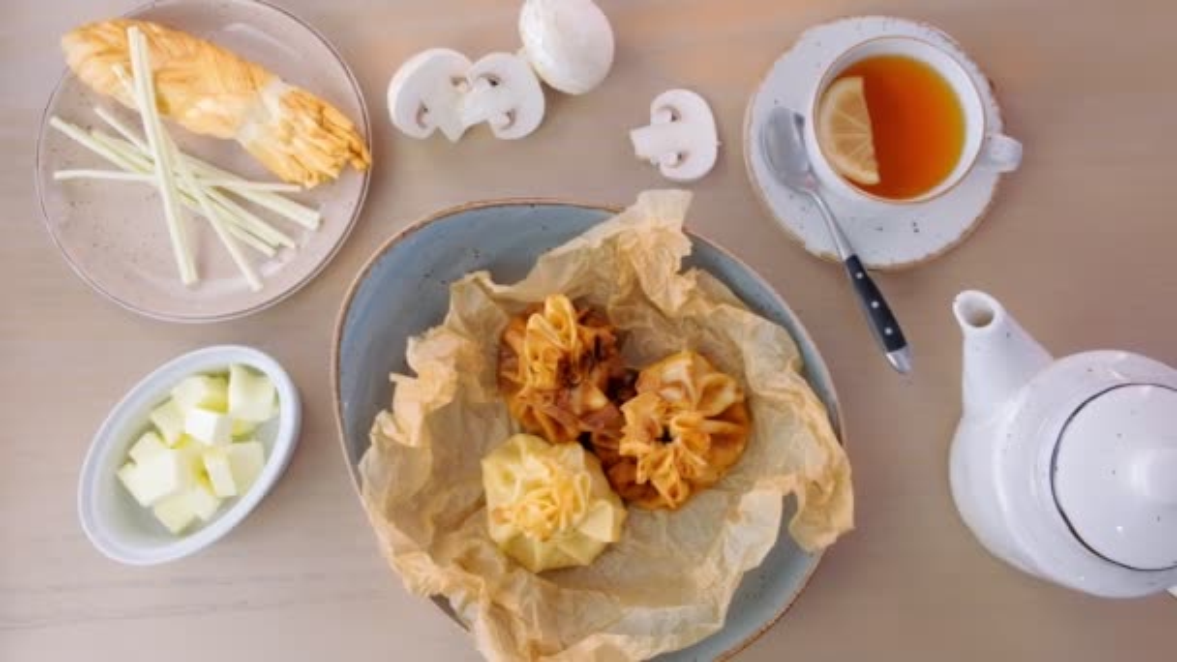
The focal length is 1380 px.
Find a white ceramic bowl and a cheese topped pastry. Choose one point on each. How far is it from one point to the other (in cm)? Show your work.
White ceramic bowl: pixel (124, 428), depth ≈ 76.8 cm
Cheese topped pastry: pixel (548, 504), depth ≈ 72.4 cm
Gap in the image plane ≈ 24.0 cm
Depth gap = 76.8 - 72.4 = 4.4 cm
Total distance = √(gap in the image plane² + depth gap²) = √(24.0² + 4.4²) = 24.4 cm
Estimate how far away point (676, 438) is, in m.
0.73
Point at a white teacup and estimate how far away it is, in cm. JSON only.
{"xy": [970, 107], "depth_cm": 74.7}
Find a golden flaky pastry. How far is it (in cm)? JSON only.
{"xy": [221, 97], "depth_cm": 79.2}
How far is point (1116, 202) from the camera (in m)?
0.80
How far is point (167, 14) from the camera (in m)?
0.82
